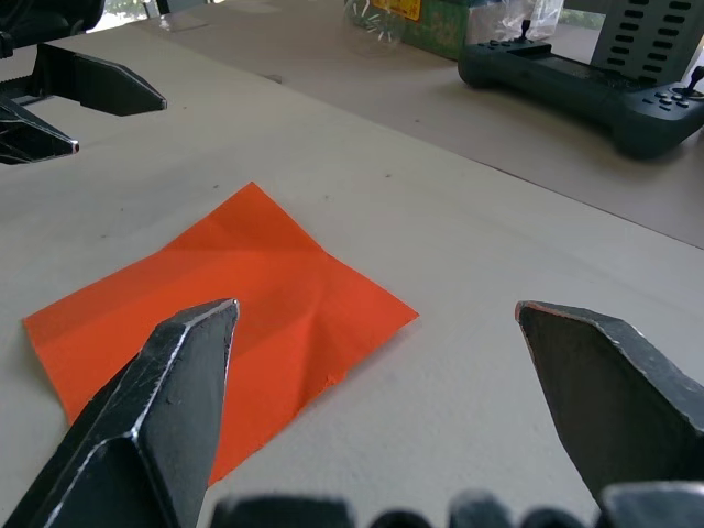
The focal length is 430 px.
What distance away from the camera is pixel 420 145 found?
1.071 feet

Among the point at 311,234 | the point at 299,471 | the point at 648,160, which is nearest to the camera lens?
the point at 299,471

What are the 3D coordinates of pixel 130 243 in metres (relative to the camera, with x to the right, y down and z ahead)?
(-0.131, -0.010, 0.253)

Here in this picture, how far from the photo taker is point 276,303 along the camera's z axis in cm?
21.5

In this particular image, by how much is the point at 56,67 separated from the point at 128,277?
4.73 inches

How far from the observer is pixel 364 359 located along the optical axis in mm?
189

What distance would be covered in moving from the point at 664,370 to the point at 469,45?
40.6cm

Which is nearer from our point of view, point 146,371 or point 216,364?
point 146,371

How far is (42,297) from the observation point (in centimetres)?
22.0

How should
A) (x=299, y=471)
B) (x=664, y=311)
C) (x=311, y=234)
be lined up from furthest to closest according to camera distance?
1. (x=311, y=234)
2. (x=664, y=311)
3. (x=299, y=471)

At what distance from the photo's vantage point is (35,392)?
7.08 inches

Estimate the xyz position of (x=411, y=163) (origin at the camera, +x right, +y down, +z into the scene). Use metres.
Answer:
(0.043, -0.070, 0.309)

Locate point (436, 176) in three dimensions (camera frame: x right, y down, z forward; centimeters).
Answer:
(5.7, -5.7, 29.4)

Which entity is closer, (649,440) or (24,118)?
(649,440)

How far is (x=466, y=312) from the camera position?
0.204m

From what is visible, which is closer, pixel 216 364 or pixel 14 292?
pixel 216 364

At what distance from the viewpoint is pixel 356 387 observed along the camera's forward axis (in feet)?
0.587

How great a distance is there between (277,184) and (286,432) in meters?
0.176

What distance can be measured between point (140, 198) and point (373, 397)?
0.209m

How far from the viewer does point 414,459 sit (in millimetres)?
157

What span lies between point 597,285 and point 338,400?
0.463 feet

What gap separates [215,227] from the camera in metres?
0.260

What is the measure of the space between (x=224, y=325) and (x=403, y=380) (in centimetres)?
10.5
